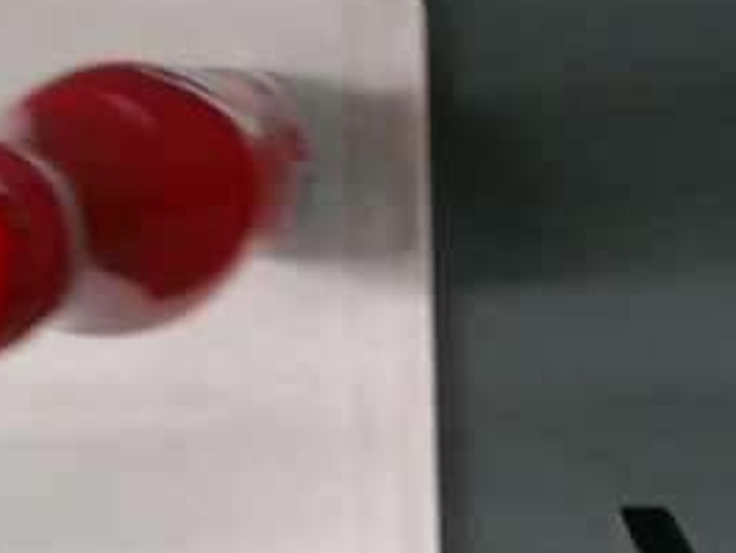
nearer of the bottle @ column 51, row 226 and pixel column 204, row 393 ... The bottle @ column 51, row 226.
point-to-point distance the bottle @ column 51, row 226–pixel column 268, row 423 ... 18.9 centimeters.
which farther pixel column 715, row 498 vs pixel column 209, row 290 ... Pixel column 715, row 498.
